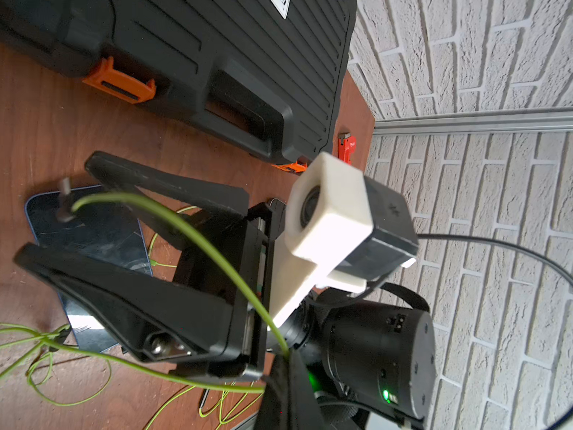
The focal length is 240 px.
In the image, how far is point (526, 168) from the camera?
581 millimetres

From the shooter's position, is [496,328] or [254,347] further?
[496,328]

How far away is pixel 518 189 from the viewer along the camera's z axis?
58.6cm

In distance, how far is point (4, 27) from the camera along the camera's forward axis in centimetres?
14.0

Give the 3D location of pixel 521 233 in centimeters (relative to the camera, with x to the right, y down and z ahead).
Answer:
(56.2, 4.3, 57.3)

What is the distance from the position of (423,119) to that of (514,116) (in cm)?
20.0

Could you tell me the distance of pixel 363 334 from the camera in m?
0.150

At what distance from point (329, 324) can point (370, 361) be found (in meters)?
0.033

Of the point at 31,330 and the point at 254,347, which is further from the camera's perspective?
the point at 31,330

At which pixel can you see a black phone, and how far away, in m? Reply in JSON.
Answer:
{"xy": [97, 237], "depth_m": 0.220}

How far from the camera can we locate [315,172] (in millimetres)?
92

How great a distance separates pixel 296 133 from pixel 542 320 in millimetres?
679

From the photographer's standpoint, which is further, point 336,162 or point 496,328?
point 496,328

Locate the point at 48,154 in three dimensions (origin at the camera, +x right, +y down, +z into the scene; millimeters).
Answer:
(-188, -45, 197)

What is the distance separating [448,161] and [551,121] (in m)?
0.208

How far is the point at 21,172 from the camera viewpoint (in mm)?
186

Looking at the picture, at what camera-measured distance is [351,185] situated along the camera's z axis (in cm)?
9.0

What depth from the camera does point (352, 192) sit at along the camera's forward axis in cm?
8.8

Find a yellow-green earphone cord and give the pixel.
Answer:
(206, 245)
